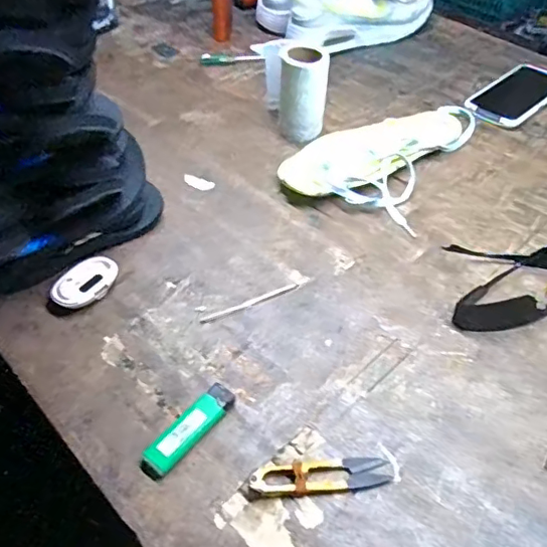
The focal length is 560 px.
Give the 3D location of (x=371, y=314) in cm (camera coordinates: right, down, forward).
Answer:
(8.9, 3.7, 50.9)

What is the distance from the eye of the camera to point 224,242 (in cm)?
56.8

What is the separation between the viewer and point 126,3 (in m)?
0.926

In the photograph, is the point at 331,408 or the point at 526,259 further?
the point at 526,259

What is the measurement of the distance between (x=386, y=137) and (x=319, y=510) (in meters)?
0.435

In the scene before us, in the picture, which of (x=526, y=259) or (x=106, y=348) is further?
(x=526, y=259)

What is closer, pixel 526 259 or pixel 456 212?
pixel 526 259

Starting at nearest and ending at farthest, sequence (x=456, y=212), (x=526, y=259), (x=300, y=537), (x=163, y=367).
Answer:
(x=300, y=537) < (x=163, y=367) < (x=526, y=259) < (x=456, y=212)

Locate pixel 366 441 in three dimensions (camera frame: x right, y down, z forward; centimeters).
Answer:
(7.1, 12.9, 42.7)

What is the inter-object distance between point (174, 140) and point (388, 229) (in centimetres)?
29.2

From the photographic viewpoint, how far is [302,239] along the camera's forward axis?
22.61 inches

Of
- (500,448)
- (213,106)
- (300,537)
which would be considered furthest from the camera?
(213,106)

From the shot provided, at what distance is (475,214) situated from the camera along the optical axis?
0.600 metres

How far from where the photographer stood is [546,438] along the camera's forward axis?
42.7 cm

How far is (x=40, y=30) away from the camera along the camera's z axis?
1.383 ft

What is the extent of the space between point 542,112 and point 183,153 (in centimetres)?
46.3

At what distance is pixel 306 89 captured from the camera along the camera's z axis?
25.25 inches

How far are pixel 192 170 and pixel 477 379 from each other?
0.386 m

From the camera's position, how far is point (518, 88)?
2.476 ft

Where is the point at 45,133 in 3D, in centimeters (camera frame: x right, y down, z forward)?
(-18.6, -11.5, 45.6)

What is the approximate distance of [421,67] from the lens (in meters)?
0.813

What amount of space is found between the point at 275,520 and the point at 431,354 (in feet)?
0.633

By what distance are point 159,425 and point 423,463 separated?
0.202 metres
